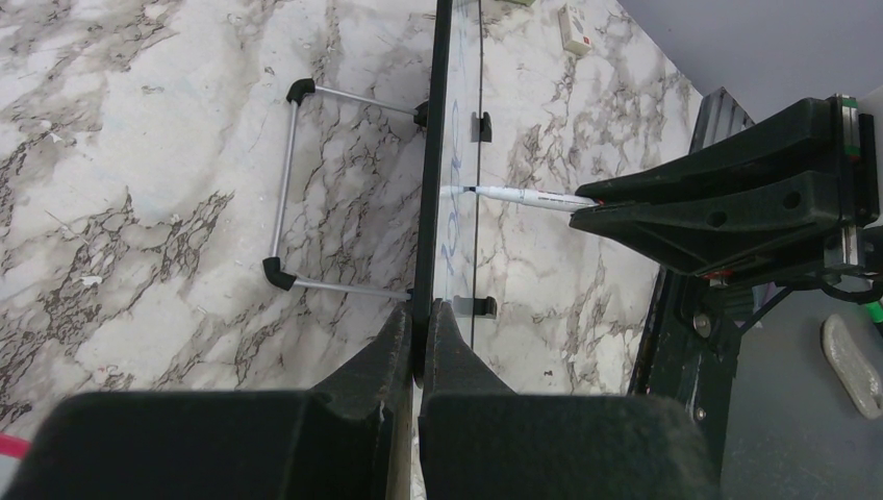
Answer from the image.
(1) What's the left-right separation from the fingertips to the white marker near (525,197)? (in cm) No need to be exact. Count left as positive.
Solution: -6
(2) From where this photo was taken, how far away is the white marker near (525,197)? (in cm) No need to be exact.
Solution: 27
